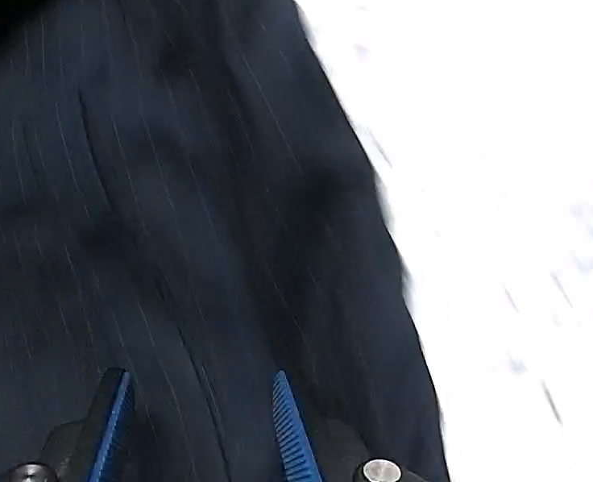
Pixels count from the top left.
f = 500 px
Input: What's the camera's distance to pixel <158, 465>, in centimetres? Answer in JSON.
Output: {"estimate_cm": 12.2}
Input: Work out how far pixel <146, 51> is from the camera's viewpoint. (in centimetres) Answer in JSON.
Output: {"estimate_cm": 15.6}
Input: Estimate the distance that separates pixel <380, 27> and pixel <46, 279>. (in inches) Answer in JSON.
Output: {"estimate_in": 5.3}
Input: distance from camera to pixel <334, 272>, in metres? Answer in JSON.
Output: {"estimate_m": 0.135}
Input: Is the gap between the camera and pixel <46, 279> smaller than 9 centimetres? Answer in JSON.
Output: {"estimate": false}
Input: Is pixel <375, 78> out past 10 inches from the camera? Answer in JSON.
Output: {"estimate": false}
